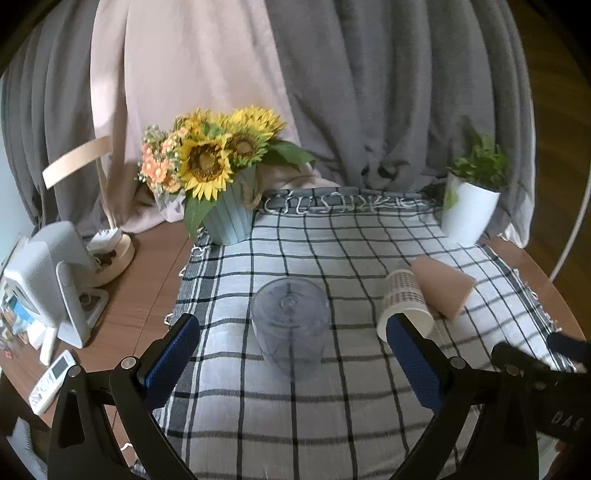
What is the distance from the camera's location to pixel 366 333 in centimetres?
28.4

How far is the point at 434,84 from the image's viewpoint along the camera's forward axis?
372 millimetres

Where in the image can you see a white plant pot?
(467,211)

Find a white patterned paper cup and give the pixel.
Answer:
(404, 301)

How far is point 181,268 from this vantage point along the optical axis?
41.1cm

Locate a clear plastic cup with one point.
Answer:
[291, 325]

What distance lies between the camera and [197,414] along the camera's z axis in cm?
19.4

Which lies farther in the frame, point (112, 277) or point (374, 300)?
point (112, 277)

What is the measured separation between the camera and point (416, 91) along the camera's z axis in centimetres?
34.6

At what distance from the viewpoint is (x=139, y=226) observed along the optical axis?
0.536 metres

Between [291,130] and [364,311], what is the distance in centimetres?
44.5

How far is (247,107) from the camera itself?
15.11 inches

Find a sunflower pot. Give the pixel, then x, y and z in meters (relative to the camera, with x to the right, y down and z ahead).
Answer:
(225, 218), at (-0.128, -0.061, 0.415)

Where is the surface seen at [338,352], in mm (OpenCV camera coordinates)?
(58, 130, 265)

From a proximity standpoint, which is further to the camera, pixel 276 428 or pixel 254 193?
pixel 254 193

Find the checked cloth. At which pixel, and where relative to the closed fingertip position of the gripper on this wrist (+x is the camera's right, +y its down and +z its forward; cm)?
(332, 406), offset (4.4, 14.0, 7.7)

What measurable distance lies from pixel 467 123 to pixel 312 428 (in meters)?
0.677

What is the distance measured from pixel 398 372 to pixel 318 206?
1.429 feet

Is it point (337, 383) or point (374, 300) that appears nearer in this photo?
point (337, 383)

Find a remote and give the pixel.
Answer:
[50, 380]

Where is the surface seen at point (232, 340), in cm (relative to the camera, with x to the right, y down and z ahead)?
(-8.2, 12.2, 28.0)

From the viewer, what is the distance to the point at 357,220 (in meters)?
0.522

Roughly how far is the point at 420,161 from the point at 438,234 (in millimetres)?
187
